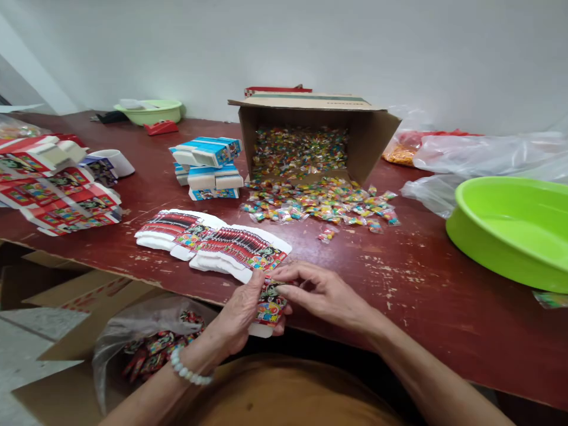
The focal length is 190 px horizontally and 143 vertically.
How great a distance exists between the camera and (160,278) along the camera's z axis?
375mm

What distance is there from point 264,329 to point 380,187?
62.8cm

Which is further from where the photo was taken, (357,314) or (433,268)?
(433,268)

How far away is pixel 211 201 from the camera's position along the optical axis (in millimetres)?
565

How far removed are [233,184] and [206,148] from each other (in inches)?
5.09

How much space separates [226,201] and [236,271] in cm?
29.7

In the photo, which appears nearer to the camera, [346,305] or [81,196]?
[346,305]

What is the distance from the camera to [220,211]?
0.526 meters

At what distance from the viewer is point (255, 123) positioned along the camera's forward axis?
0.703m

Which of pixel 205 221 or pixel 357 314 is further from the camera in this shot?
pixel 205 221

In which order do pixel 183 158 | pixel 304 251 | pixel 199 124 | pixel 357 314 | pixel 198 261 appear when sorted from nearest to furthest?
pixel 357 314 → pixel 198 261 → pixel 304 251 → pixel 183 158 → pixel 199 124

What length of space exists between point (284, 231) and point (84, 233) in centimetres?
51.0

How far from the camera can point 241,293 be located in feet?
0.830

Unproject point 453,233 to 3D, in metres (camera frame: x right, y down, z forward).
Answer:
(0.396, 0.062, 0.436)

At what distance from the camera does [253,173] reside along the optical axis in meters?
0.668

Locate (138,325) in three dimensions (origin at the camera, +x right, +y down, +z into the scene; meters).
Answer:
(-0.481, 0.489, 0.625)

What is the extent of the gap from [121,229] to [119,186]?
267 millimetres

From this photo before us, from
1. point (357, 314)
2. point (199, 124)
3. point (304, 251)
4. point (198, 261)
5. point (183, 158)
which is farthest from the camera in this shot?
point (199, 124)

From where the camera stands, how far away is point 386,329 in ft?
0.677

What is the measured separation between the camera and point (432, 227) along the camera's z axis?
49.1 centimetres

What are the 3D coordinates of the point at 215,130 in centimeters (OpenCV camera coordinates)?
(-39.1, -62.3, 105.3)

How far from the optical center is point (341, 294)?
0.227 m

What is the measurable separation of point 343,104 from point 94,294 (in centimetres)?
138.6
